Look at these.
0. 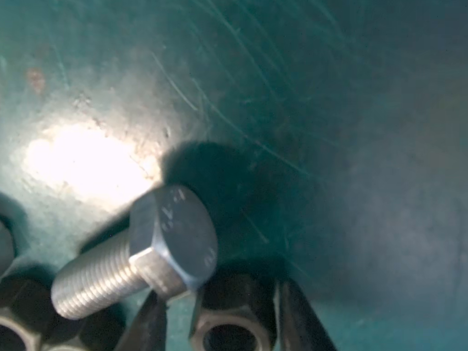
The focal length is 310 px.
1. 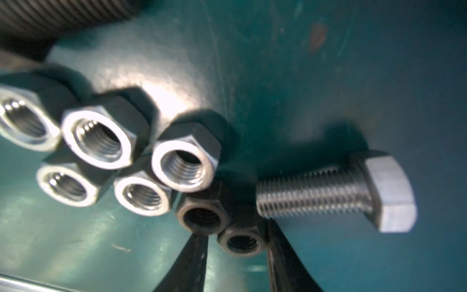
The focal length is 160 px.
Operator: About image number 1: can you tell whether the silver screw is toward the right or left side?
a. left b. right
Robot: b
